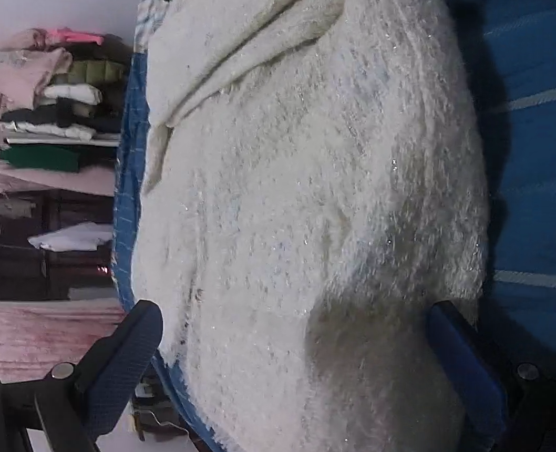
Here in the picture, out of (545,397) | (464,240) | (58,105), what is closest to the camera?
(545,397)

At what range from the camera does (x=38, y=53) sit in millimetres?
1436

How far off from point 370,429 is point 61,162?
7.045ft

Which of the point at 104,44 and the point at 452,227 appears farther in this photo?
the point at 104,44

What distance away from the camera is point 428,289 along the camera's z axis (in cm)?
11.0

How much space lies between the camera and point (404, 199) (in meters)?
0.106

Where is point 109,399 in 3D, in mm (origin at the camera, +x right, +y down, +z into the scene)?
(-48, 50, 74)

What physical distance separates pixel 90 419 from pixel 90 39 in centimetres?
241.7

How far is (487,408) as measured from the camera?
65 mm

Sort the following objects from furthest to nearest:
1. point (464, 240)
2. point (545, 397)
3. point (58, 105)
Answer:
point (58, 105) → point (464, 240) → point (545, 397)

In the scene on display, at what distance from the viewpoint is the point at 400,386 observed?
0.348 feet

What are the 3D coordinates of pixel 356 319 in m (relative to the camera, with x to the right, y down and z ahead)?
(0.030, 0.036, 0.118)

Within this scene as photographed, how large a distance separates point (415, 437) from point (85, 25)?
246.8 cm

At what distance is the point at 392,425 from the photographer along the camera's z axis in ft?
0.334

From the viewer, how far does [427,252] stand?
4.24 inches

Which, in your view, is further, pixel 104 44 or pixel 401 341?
pixel 104 44

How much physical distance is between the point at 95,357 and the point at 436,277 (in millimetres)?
118

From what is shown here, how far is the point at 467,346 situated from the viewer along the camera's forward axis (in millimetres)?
82

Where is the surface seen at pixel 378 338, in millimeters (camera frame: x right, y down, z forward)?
(37, 43, 113)

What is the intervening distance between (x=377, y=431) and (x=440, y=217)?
3.37 inches

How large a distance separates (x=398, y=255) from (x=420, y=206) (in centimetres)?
1.9

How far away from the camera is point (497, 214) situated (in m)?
0.099

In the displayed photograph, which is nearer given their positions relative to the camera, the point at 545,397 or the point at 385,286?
the point at 545,397
